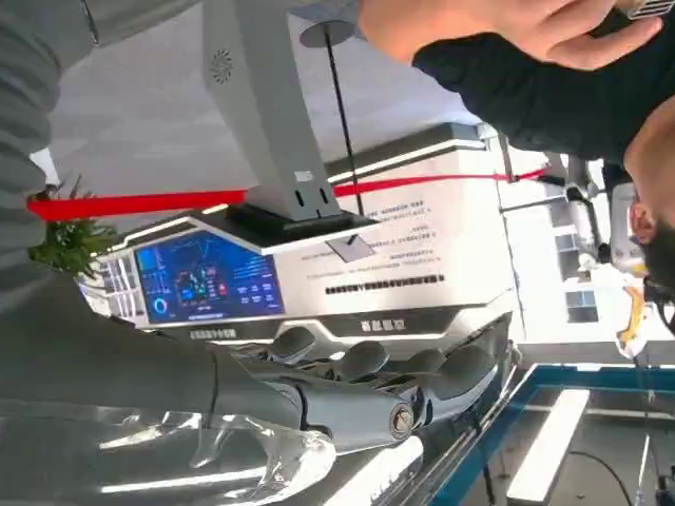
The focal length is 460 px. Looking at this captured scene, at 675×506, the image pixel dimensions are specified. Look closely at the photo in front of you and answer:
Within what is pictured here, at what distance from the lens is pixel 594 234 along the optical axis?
1874mm

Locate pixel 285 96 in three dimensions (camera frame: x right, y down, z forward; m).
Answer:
(-0.151, -0.459, 1.342)

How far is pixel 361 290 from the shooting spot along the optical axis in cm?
612.1

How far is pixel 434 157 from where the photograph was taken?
5.490 m

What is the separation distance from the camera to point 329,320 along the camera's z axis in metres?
6.401

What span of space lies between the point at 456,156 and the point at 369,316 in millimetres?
2331

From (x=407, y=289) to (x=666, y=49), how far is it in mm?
5275

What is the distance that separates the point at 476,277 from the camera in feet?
17.272

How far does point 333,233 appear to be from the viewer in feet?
4.343

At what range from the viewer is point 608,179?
5.701ft

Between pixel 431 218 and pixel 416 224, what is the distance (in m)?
0.219

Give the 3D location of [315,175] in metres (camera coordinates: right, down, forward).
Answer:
(-0.062, -0.229, 1.354)

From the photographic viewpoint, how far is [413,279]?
5747mm

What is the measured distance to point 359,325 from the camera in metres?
6.173

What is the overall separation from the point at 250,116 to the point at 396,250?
4.672 meters

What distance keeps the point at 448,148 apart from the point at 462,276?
5.042ft

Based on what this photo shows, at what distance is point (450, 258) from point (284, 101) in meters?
4.412

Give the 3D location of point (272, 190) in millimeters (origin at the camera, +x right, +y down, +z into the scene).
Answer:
(-180, -176, 1287)
